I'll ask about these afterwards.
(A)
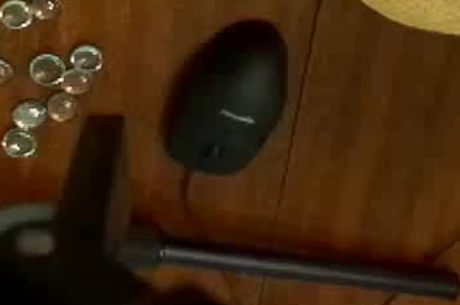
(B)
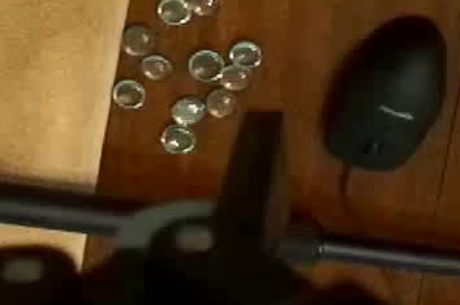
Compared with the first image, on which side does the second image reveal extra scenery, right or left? left
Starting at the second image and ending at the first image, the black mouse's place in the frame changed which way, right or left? left
